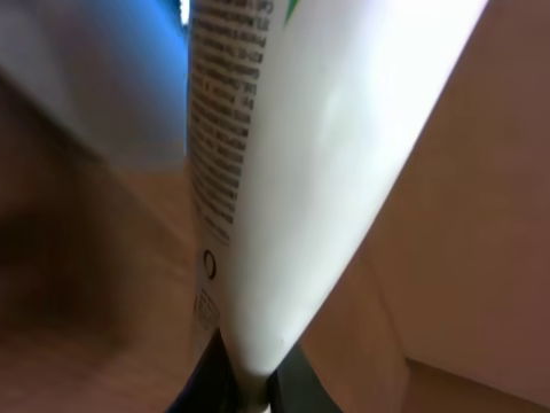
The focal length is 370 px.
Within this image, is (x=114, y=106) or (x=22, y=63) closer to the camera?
(x=22, y=63)

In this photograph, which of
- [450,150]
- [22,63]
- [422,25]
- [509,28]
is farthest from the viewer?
[450,150]

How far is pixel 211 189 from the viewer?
6.8 cm

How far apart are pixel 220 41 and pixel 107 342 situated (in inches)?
6.00

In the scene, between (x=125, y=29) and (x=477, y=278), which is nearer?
(x=125, y=29)

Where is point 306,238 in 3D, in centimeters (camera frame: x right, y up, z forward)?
(0.5, -0.5, 6.4)

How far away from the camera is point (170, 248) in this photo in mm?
189

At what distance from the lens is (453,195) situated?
0.36m

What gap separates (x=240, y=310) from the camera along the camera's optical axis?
0.228ft

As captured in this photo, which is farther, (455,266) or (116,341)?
(455,266)

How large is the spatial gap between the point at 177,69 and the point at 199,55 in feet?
0.42

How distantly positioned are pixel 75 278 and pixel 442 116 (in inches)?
10.94

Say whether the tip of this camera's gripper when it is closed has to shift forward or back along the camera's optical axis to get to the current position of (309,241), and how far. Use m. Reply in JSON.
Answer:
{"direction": "back", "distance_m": 0.030}

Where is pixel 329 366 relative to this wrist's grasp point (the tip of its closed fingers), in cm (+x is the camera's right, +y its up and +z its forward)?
(6.0, -12.7, 28.5)

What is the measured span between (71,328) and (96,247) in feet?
0.11

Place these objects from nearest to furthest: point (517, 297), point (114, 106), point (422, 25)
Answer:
point (422, 25) < point (114, 106) < point (517, 297)

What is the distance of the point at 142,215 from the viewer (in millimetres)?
173

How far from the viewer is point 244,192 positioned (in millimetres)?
63

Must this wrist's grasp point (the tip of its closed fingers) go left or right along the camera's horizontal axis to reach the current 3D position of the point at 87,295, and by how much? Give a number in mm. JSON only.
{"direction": "left", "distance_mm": 74}

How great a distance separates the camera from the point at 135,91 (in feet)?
0.53

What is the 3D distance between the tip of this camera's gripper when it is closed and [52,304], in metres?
0.09

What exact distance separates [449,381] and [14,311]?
28.85 inches

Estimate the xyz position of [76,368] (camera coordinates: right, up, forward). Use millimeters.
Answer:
(-84, -69, 152)

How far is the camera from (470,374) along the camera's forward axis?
691 mm

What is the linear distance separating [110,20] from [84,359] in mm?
144

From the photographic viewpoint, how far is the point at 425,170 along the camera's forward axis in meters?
0.35

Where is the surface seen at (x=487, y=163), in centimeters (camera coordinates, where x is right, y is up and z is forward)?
(17.5, 3.6, 31.6)
